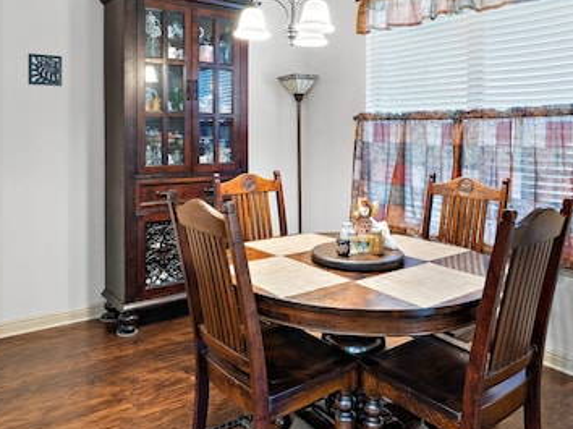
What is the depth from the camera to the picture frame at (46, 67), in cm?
324.0
